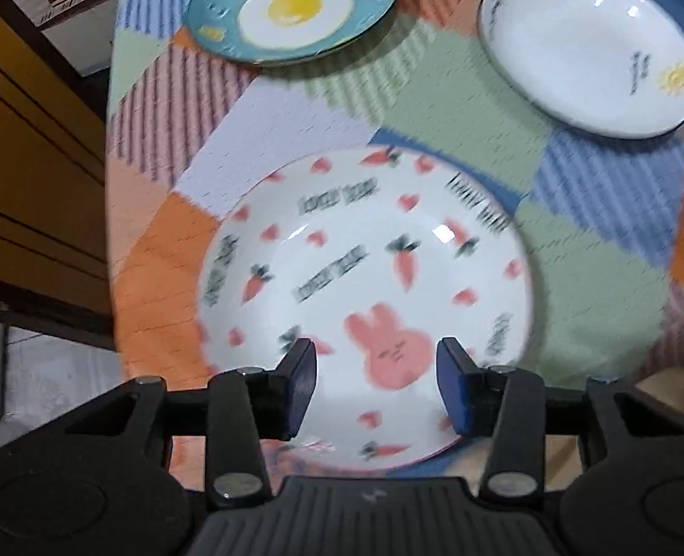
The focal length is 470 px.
[request] What's the spatial distance between pixel [115, 263] and pixel [54, 122] (cm)? Reply in plain English.
[reply] Approximately 34.4 cm.
[request] Which would the camera see as farther away: pixel [54, 122] or pixel [365, 112]? Reply in plain English.
[reply] Pixel [54, 122] is farther.
[request] how far pixel [360, 42] from pixel [365, 112]
Report lengths in cm. Reply in plain English.
[reply] My estimate is 7.5 cm.
[request] For this image, determine the depth of pixel [555, 81]. Report lengths in cm. Reply in plain English.
[reply] Depth: 31.3 cm.
[request] From where this photo was taken, how far away is pixel [552, 127] (cm)? Reply in plain English.
[reply] That's 31.3 cm.
[request] From where this photo was taken, how far away is pixel [407, 384] (cm)? Reply in plain English.
[reply] I'd say 26.8 cm.
